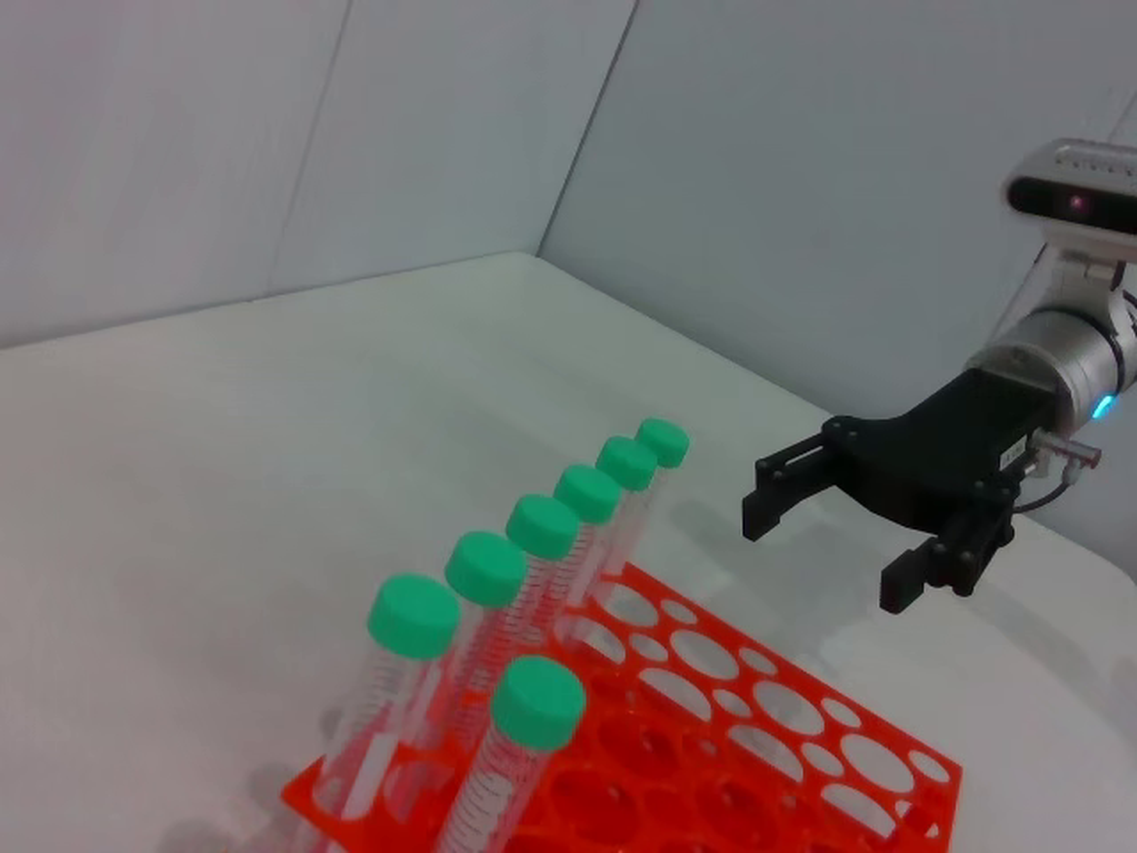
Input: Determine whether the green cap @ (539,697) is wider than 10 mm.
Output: yep
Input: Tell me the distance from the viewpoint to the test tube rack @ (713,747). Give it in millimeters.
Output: 377
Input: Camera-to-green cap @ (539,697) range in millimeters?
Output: 251
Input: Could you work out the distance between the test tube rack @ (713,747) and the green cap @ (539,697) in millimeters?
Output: 147
